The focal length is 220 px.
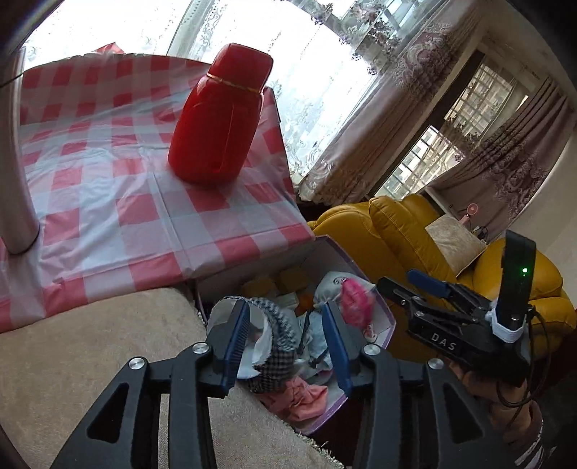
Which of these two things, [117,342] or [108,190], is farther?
[108,190]

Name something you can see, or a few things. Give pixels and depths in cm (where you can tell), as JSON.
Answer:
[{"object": "black-and-white checked cloth", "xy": [280, 325]}, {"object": "box", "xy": [274, 267], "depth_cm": 42.0}]

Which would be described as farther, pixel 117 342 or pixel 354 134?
pixel 354 134

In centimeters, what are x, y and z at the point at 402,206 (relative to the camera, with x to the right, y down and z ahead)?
(37.9, -13.7, 63.6)

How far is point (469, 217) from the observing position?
1.053m

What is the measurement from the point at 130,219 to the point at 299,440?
0.961ft

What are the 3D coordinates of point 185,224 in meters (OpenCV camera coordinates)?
(-0.128, -0.031, 0.267)

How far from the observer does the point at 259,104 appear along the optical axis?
0.283 m

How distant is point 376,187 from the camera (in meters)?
2.009

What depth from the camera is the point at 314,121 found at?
103.6 centimetres

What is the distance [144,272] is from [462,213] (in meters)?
1.942

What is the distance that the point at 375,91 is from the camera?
90.4 cm

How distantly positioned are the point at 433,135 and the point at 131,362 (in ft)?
7.330

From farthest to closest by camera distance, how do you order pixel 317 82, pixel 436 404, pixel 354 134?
pixel 354 134
pixel 317 82
pixel 436 404

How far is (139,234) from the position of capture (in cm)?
22.3

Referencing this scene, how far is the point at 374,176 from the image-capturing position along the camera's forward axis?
4.355 ft

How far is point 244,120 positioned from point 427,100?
1.300m

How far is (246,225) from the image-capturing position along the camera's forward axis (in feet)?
1.050
